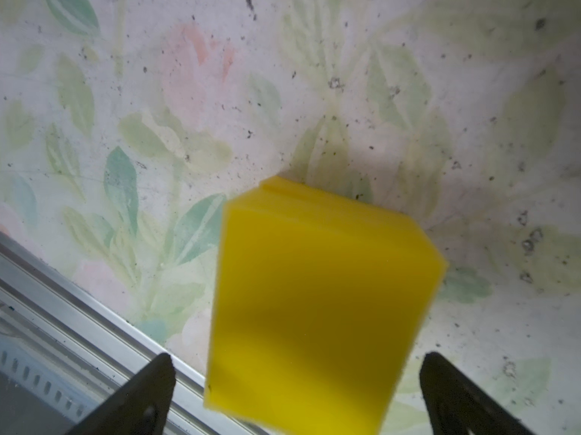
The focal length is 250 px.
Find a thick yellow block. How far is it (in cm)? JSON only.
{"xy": [319, 312], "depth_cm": 8.4}
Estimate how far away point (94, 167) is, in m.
0.151
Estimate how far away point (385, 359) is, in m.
0.085
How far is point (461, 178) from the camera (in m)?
0.117
